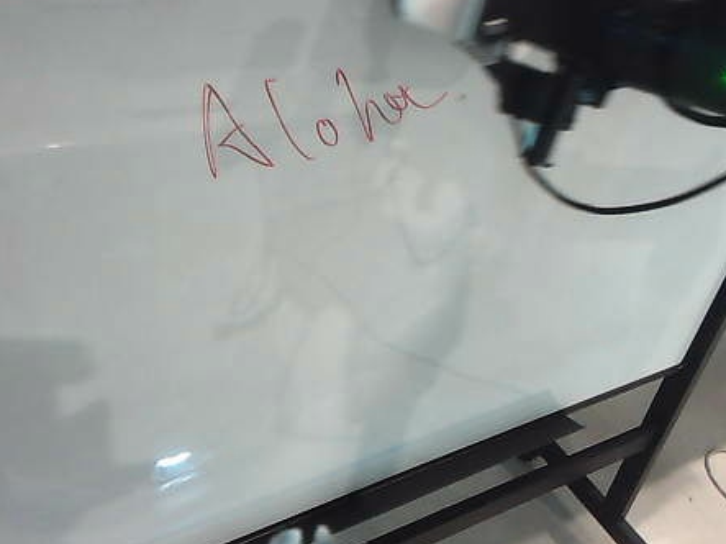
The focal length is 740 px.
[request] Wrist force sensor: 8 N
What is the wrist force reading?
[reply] The wrist force sensor reads 8 N.
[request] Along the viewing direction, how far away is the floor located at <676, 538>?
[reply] around 1539 mm
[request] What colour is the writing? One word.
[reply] Red
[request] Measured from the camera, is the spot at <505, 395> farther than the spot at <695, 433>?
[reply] no
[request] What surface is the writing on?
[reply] A glossy whiteboard
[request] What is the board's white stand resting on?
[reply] The stand is black, not white, and it rests on the floor.
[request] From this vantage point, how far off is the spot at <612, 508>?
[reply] around 1371 mm
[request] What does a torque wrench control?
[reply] How tightly a fastener is turned
